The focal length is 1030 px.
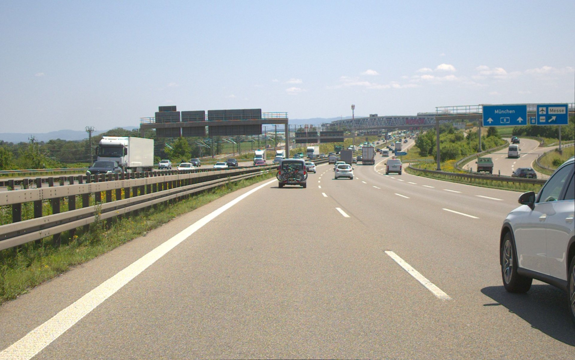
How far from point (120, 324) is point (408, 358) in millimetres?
2985

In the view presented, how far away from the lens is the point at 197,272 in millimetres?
14474

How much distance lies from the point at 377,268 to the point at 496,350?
6829 millimetres

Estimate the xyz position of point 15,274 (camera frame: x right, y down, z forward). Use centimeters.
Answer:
(-341, 122, 1293)

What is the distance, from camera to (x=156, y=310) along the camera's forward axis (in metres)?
10.8

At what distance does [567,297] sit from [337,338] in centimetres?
281

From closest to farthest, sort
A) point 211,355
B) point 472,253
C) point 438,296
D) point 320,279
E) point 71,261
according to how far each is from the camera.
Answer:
point 211,355
point 438,296
point 320,279
point 71,261
point 472,253

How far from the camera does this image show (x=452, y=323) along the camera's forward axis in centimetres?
1003

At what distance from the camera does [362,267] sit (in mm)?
15407

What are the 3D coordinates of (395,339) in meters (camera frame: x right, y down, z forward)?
(0.97, 1.44, 9.11)

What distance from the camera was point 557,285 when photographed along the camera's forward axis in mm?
10323

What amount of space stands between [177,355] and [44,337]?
1.46 meters

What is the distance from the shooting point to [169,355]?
8252 millimetres

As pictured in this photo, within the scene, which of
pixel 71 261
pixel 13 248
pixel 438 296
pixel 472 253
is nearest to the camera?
pixel 438 296

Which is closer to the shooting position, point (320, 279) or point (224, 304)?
point (224, 304)

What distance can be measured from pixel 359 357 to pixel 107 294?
448 cm

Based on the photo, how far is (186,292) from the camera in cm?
1221

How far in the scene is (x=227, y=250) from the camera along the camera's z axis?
1834 centimetres

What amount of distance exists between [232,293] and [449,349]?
13.4ft

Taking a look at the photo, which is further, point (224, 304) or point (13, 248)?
point (13, 248)

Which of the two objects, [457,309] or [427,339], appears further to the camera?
[457,309]

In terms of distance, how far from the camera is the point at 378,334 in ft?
30.6

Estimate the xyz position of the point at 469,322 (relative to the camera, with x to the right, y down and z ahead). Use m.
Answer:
(1.82, 1.43, 10.17)
